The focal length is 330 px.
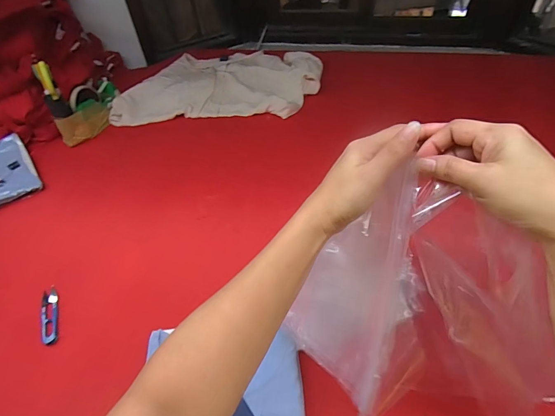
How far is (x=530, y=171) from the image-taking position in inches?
8.98

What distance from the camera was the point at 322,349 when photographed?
1.177ft

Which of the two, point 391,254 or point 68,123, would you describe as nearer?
point 391,254

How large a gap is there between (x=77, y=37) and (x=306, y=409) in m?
1.051

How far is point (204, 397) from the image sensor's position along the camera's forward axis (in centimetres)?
24.9

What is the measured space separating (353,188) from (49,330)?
0.519 meters

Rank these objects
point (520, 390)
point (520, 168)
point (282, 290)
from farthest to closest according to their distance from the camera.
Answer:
point (520, 390), point (282, 290), point (520, 168)

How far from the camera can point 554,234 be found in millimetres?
222

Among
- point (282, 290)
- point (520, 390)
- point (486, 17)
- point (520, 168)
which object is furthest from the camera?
point (486, 17)

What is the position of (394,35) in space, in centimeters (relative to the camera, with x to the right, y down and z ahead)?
(45.0, -66.4, 126.0)

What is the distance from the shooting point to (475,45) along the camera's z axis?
1145 millimetres

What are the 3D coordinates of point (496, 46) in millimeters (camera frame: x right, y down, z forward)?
(746, -550, 1117)

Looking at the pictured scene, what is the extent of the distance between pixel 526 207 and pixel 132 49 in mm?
1221

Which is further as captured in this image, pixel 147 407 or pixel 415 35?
pixel 415 35

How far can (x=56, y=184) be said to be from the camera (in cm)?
71.7

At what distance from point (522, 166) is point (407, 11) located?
49.93 inches

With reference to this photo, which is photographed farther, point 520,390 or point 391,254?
point 520,390

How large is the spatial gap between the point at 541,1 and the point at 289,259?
150.6cm

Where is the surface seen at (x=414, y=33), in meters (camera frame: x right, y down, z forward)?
(0.514, -0.654, 1.229)

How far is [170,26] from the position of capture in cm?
144.2

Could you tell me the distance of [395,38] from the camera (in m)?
1.264

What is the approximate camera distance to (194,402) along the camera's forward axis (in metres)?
0.243

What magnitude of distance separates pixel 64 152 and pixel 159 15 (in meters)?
0.915
